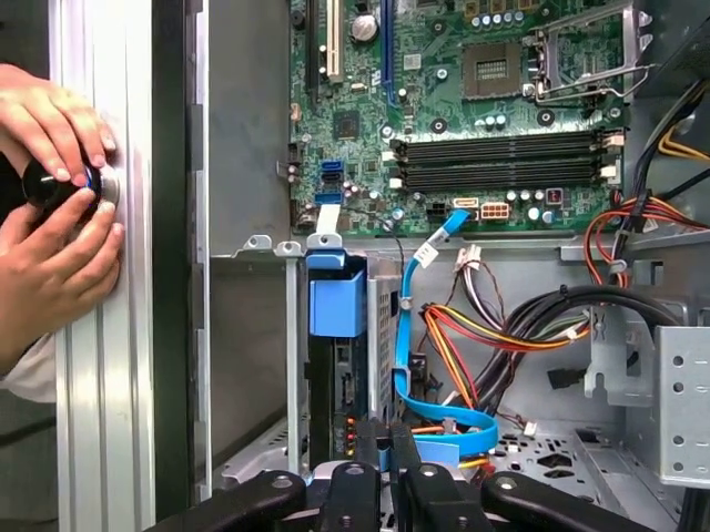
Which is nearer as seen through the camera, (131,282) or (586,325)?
(586,325)

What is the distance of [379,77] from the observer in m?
0.34

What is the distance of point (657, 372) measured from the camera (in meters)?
0.17

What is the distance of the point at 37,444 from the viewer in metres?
1.25

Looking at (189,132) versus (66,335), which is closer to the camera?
(189,132)

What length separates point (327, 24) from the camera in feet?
1.09

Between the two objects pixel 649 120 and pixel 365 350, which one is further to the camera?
pixel 649 120

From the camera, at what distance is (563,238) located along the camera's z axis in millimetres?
313

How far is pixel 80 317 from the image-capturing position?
0.43 metres

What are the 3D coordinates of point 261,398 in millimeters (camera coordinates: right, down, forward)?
(-65, 88, 304)

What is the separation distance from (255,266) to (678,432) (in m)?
0.24

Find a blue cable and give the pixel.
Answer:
(405, 334)

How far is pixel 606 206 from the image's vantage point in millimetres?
297

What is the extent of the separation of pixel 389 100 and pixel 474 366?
0.689 feet

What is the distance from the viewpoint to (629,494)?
236mm

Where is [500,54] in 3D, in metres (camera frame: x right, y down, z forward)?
(0.104, -0.156, 0.312)

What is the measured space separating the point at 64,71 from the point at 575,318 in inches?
19.94

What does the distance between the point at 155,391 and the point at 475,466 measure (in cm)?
15.1
